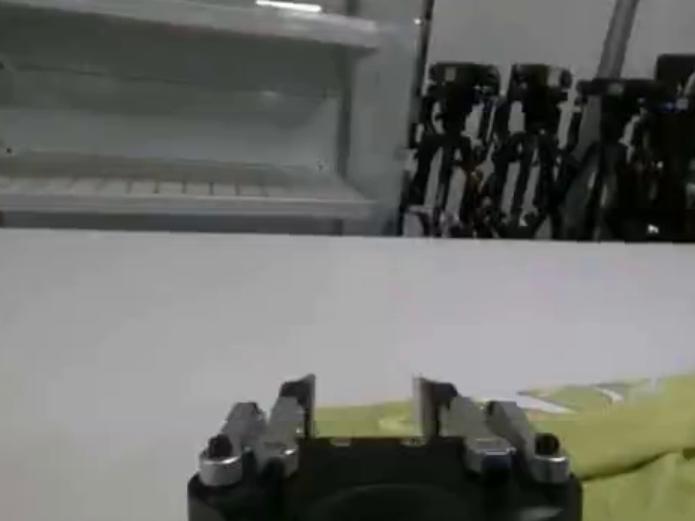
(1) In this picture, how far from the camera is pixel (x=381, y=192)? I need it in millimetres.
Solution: Around 1119 millimetres
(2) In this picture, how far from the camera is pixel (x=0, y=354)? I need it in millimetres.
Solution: Around 324 millimetres
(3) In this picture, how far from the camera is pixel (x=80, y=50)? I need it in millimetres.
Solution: Around 1183 millimetres
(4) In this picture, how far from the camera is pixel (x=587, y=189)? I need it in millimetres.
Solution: Around 1550 millimetres
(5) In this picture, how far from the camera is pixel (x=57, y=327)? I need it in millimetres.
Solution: Around 365 millimetres
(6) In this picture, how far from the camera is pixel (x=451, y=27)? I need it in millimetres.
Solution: Around 1621 millimetres
